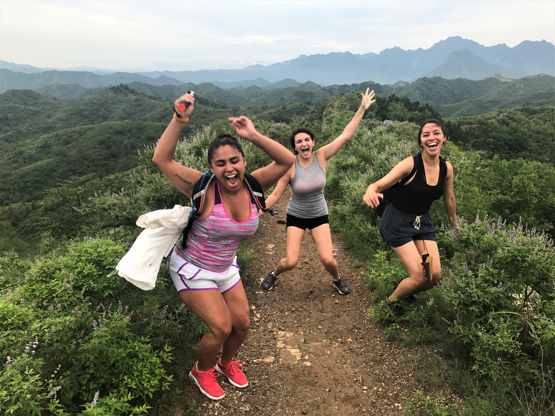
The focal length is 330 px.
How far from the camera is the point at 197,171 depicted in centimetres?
245

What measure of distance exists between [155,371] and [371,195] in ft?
7.75

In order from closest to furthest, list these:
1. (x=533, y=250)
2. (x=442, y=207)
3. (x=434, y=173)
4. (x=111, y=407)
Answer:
(x=111, y=407) → (x=533, y=250) → (x=434, y=173) → (x=442, y=207)

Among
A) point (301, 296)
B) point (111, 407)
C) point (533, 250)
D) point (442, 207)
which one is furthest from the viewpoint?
point (442, 207)

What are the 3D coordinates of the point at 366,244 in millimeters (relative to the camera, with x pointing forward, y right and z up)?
(5977, 1610, -662)

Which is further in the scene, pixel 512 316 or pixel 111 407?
pixel 512 316

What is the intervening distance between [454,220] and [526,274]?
1.11 metres

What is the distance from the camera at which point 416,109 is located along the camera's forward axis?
196 feet

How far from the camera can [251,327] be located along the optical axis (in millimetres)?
4109

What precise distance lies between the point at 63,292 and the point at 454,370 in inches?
136

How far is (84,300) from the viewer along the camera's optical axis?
260cm

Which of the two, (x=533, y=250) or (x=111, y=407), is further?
(x=533, y=250)

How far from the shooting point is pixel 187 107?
2.27 m

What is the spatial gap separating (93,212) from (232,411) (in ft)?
14.5

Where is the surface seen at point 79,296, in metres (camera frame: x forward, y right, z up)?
(2.68, -1.60, -0.72)

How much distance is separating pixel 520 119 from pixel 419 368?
7149 centimetres

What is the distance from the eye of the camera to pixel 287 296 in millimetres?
4820

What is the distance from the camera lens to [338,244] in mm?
6574

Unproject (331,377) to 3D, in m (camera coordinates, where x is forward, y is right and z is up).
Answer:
(3.30, 0.54, -1.70)

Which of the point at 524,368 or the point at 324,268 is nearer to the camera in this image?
the point at 524,368

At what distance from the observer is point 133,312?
109 inches

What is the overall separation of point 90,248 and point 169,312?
1057 millimetres

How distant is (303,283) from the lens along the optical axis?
17.2 ft
